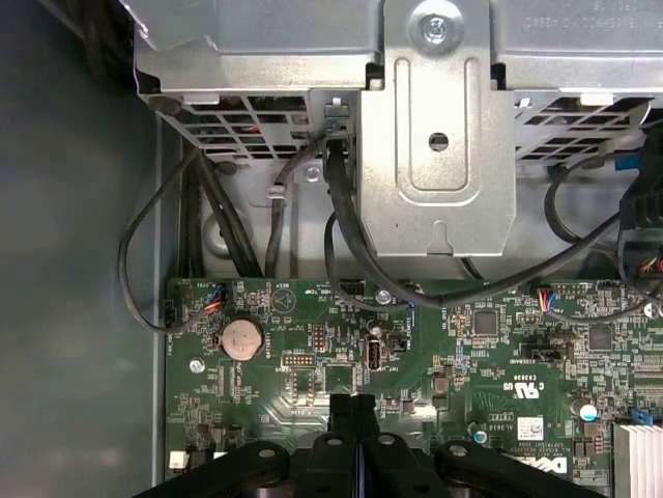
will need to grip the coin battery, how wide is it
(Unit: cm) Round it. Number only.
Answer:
2
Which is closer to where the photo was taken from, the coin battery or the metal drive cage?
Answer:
metal drive cage
